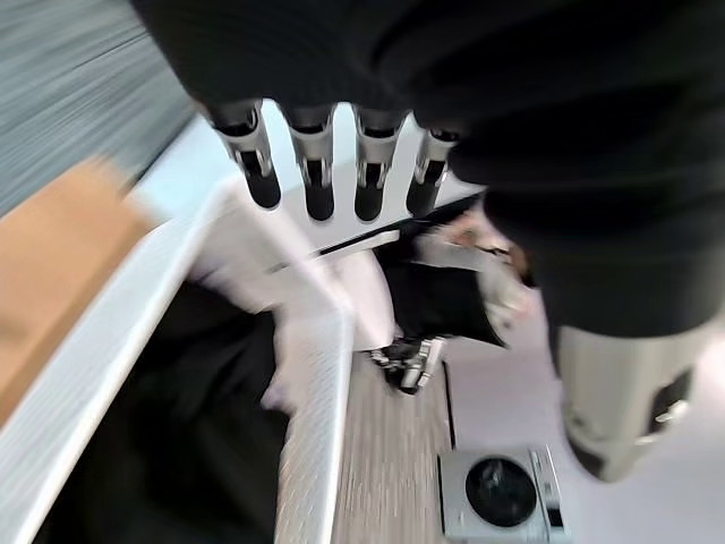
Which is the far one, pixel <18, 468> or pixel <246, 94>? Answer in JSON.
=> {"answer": "pixel <18, 468>"}
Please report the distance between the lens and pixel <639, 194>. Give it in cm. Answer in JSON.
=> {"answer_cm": 8.6}
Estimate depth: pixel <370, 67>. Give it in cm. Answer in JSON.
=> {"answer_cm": 6.8}
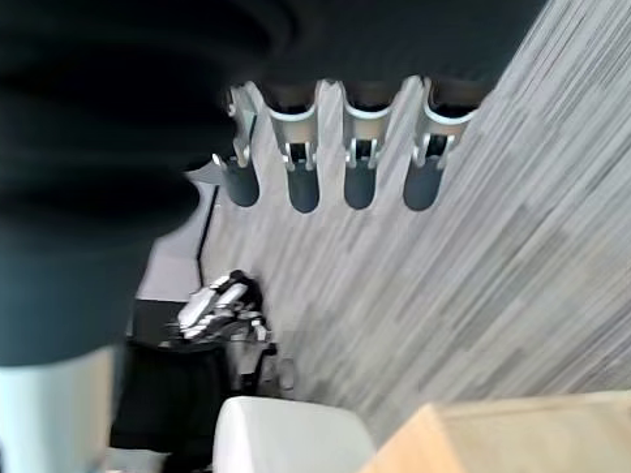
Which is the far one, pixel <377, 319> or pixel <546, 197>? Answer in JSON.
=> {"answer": "pixel <377, 319>"}
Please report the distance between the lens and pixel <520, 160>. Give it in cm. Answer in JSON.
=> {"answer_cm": 82.2}
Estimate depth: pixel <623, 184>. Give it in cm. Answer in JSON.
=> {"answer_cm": 68.0}
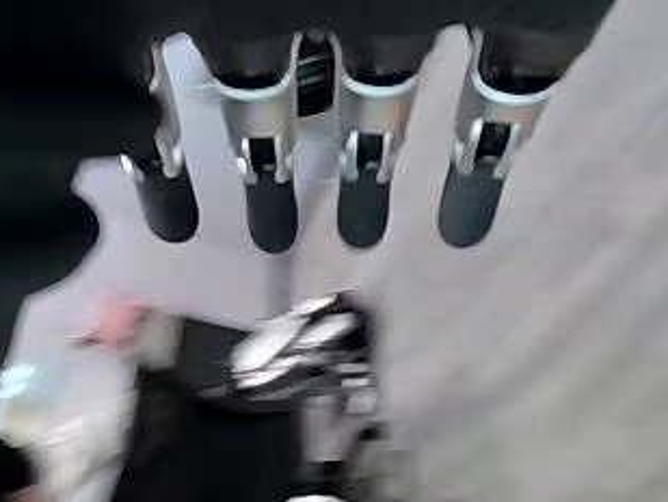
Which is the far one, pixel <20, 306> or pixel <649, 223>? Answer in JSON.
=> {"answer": "pixel <649, 223>"}
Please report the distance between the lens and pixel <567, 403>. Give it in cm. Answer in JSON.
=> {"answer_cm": 105.4}
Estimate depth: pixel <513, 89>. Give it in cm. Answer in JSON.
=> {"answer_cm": 12.6}
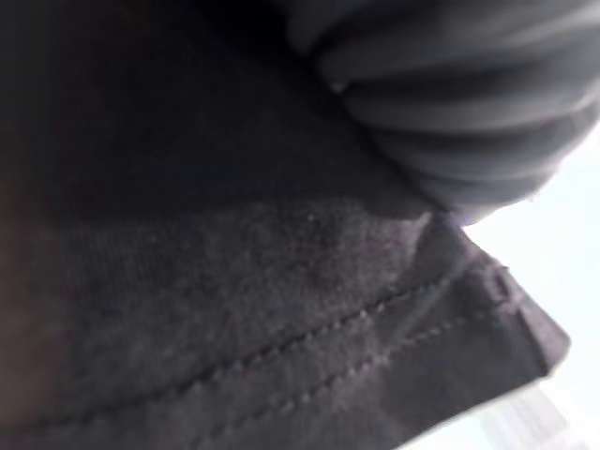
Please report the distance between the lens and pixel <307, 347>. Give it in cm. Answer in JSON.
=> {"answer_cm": 7.7}
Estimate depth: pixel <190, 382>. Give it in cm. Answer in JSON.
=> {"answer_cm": 7.2}
